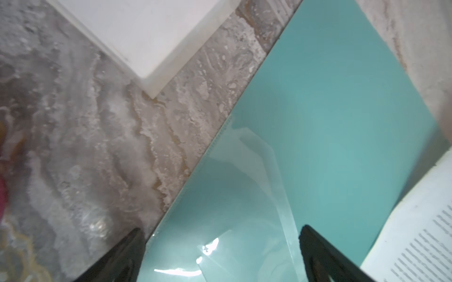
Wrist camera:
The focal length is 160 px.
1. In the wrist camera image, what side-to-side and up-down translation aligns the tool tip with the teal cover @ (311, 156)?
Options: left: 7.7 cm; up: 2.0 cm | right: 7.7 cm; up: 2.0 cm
right: 7.7 cm; up: 2.0 cm
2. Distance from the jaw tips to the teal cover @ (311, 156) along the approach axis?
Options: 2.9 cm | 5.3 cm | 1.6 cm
5.3 cm
